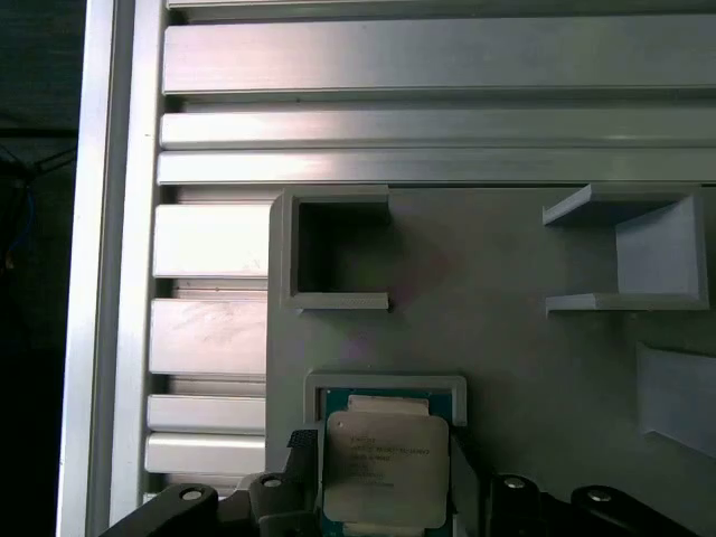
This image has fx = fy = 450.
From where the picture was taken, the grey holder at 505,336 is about 16.9cm away.
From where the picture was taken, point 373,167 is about 18.4cm away.
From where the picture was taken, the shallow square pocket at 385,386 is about 15.8cm away.
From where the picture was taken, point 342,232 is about 17.6cm away.
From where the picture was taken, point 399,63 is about 18.6cm away.
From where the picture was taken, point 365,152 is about 18.5cm away.
